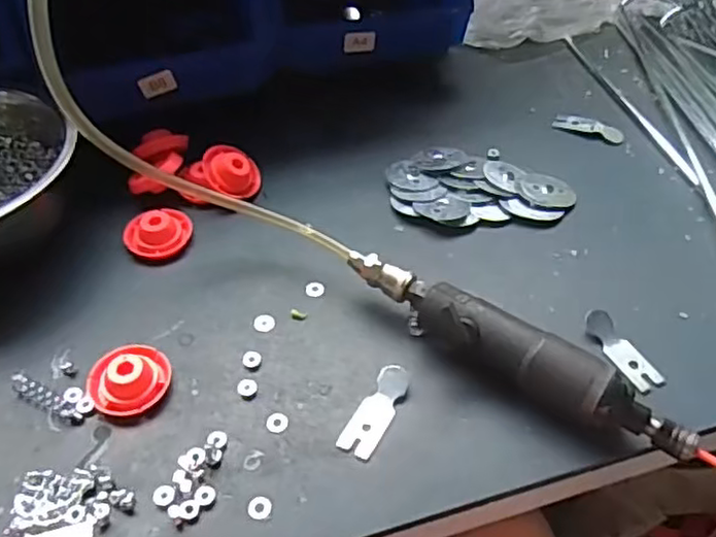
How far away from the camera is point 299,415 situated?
16.98 inches

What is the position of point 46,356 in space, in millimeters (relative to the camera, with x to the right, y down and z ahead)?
(-207, 58, 457)

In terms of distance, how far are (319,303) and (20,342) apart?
20.5cm

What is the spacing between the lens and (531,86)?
2.247ft

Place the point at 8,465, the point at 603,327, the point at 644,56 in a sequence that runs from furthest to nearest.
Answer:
the point at 644,56 → the point at 603,327 → the point at 8,465

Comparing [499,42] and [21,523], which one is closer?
[21,523]

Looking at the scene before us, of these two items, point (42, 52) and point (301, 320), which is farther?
point (301, 320)

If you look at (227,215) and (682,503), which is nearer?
(227,215)

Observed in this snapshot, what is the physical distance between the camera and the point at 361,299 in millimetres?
492

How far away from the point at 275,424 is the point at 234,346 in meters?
0.068

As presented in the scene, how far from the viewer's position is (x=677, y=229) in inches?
21.50

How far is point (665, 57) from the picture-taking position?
696 millimetres

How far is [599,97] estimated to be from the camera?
66.7cm

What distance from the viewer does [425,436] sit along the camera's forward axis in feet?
1.377

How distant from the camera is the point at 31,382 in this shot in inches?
17.36

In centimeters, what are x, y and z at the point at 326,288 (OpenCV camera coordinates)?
(-2.3, 1.4, 50.2)

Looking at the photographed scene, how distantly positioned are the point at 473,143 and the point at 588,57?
20.3cm

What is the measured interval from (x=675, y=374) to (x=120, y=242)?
408 mm

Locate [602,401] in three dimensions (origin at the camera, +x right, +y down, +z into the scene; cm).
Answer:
(14.5, 7.9, 40.9)

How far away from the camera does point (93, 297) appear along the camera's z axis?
492 mm

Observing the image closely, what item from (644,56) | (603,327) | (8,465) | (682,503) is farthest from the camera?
(644,56)

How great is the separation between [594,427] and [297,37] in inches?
16.14

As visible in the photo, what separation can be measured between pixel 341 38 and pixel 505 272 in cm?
27.4
